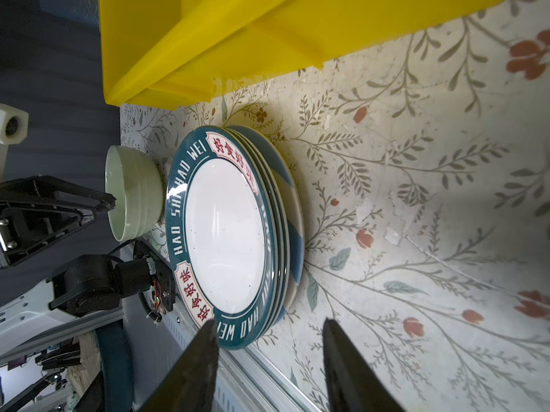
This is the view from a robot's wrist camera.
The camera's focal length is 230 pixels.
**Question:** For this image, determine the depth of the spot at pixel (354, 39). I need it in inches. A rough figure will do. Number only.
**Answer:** 5

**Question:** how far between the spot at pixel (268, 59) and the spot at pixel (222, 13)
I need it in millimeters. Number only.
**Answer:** 73

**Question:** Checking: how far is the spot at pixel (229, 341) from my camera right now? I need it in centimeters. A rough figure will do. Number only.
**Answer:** 21

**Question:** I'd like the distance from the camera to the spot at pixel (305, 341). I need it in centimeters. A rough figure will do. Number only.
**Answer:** 21

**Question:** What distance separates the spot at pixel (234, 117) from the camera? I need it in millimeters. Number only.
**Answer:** 258

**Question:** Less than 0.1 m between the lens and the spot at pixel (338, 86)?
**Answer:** No

